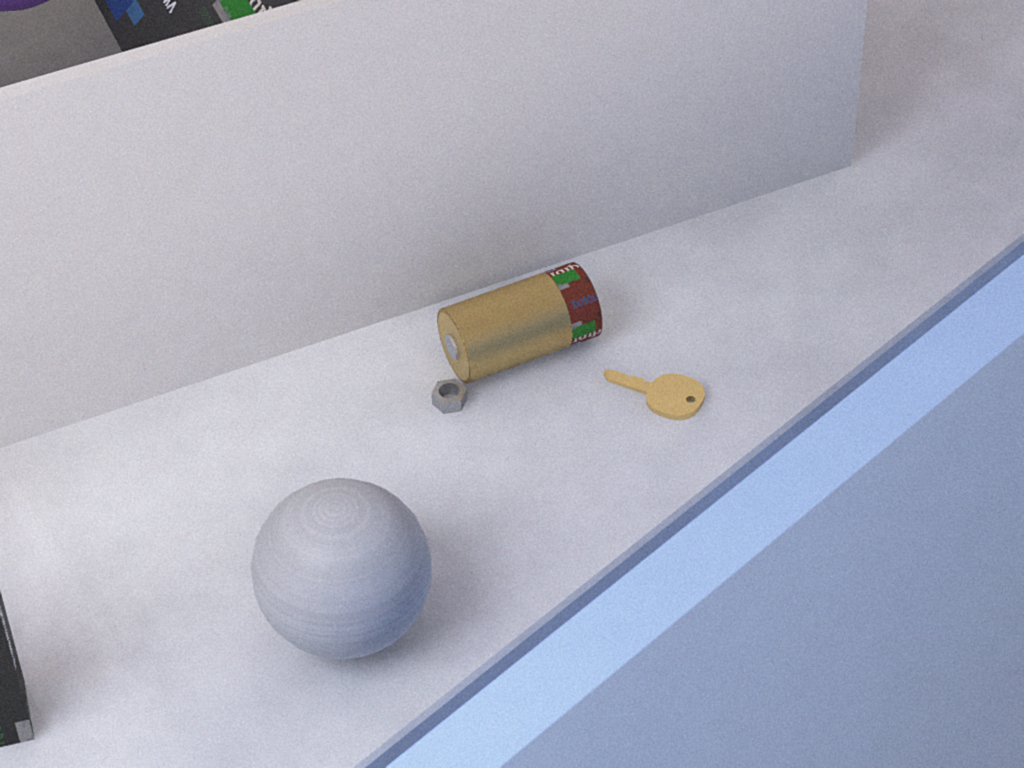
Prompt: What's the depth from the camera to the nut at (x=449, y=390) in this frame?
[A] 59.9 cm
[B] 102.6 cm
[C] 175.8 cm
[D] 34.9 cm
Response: [B]

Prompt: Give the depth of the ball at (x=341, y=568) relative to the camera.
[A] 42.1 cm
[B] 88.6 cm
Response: [B]

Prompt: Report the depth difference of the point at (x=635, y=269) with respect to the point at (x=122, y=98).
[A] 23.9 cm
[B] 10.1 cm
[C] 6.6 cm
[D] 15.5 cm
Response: [D]

